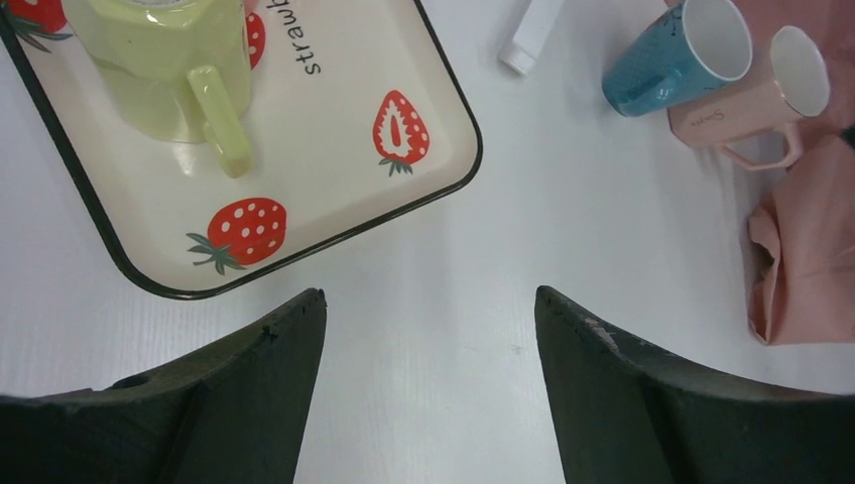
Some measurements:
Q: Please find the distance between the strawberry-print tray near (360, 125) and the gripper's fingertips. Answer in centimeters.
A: 21.5 centimetres
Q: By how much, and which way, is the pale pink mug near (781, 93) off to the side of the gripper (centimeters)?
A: right: 29.5 centimetres
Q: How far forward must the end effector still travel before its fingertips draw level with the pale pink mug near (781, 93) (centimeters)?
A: 24.4 centimetres
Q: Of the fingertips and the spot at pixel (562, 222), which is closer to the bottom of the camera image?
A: the fingertips
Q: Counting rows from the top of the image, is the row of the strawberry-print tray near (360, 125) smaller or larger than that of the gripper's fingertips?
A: smaller
